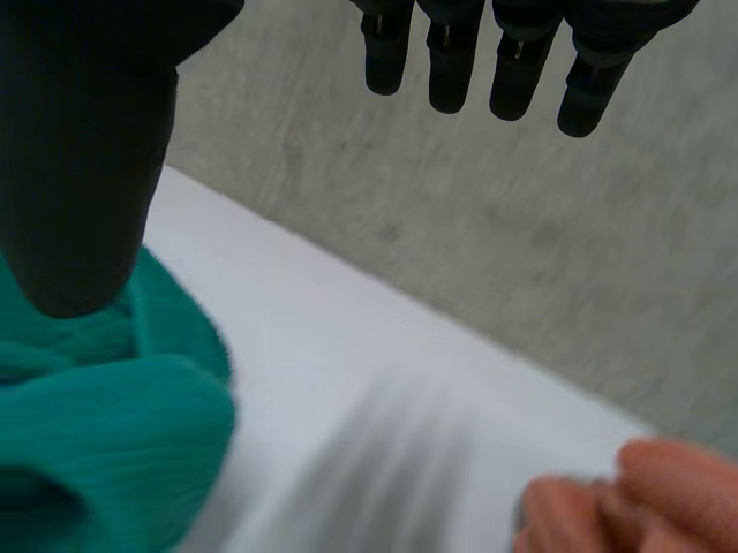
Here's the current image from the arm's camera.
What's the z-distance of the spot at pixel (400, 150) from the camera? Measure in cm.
61.0 cm.
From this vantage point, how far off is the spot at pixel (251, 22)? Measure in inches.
25.4 in.
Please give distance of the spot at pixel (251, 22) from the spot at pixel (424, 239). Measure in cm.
39.7 cm.
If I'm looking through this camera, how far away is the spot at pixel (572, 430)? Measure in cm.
48.7 cm.
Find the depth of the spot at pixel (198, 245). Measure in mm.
540 mm.
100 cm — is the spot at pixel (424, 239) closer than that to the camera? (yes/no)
Yes.
